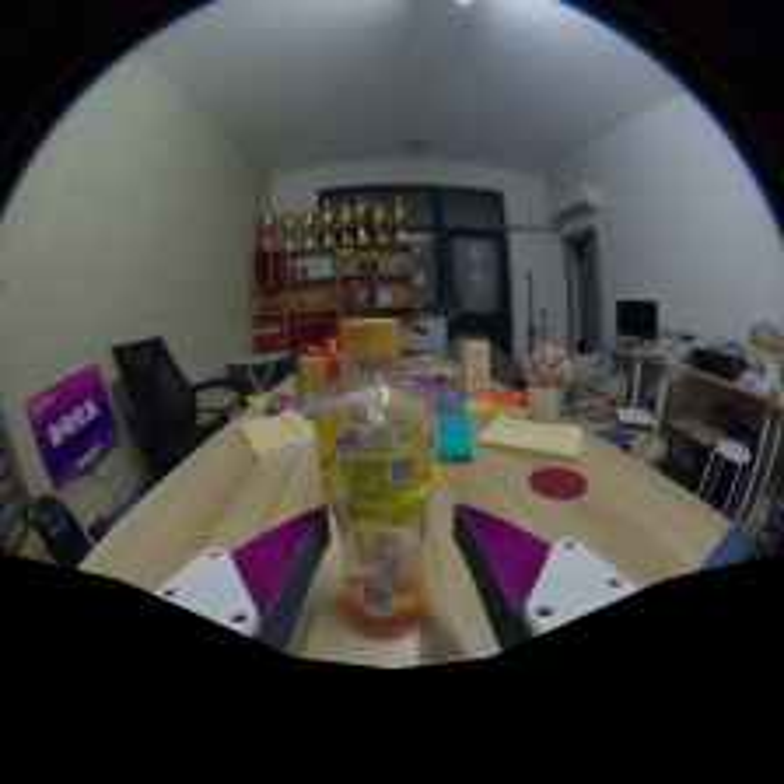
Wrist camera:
Question: After spinning the image a full circle, would the monitor at pixel 635,320 lie left or right of centre? Format: JSON
Answer: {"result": "right"}

Question: If the monitor at pixel 635,320 started tipping sideways toward the bottle at pixel 372,425, which side of the monitor at pixel 635,320, right or left as the camera sees it, would need a brace? Format: JSON
Answer: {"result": "left"}

